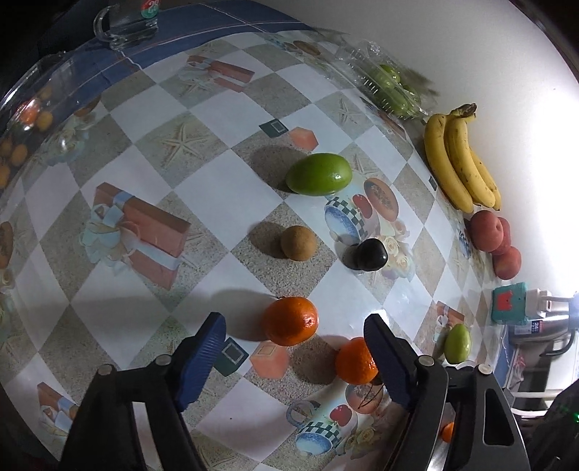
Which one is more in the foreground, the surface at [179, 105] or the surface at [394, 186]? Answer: the surface at [179, 105]
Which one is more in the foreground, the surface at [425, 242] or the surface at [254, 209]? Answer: the surface at [254, 209]
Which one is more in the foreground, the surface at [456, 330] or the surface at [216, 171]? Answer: the surface at [216, 171]
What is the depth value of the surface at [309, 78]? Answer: 8.9 inches
